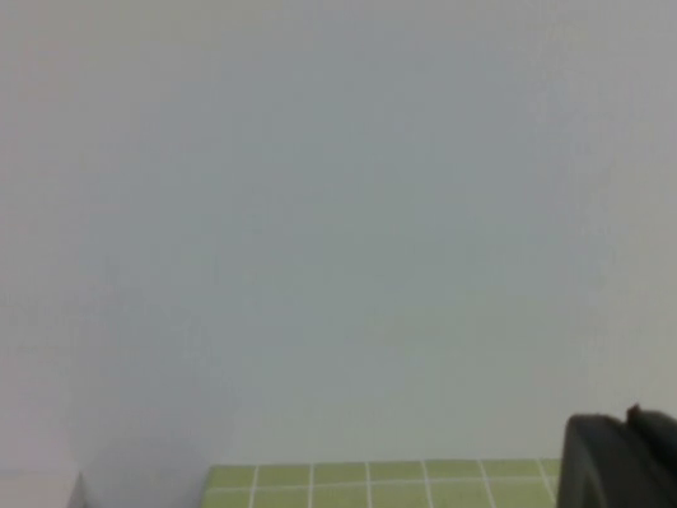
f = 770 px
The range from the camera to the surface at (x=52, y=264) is 23 inches.
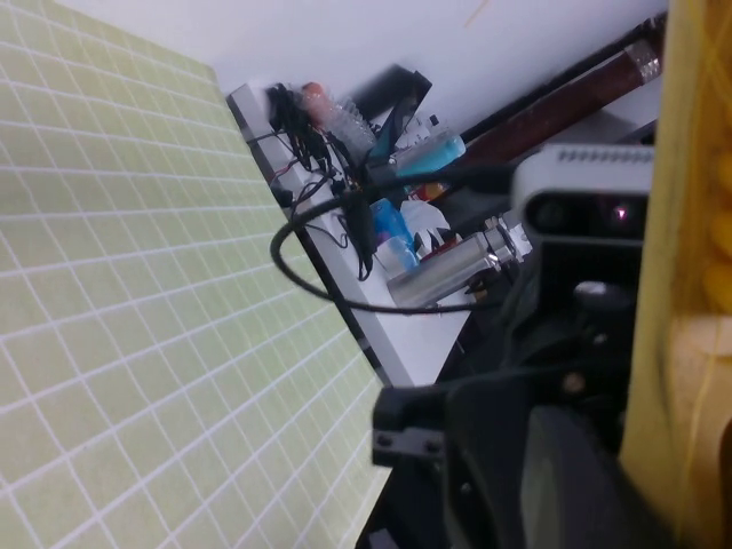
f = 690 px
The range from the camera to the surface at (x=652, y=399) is 3 inches.
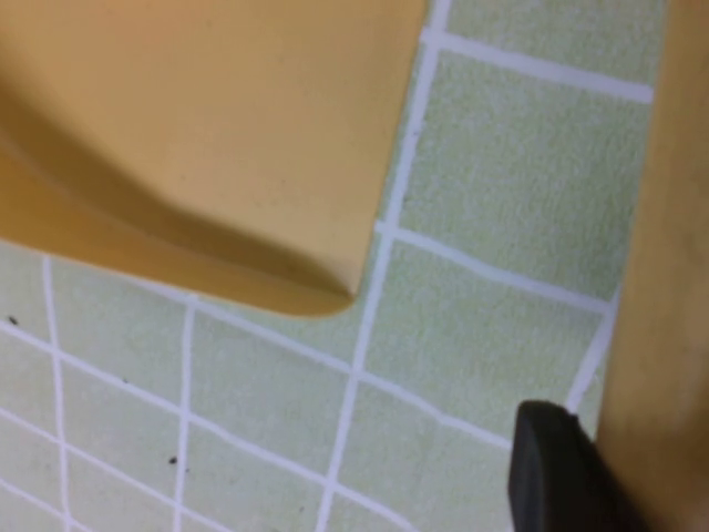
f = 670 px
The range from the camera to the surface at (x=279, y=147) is 6 inches.
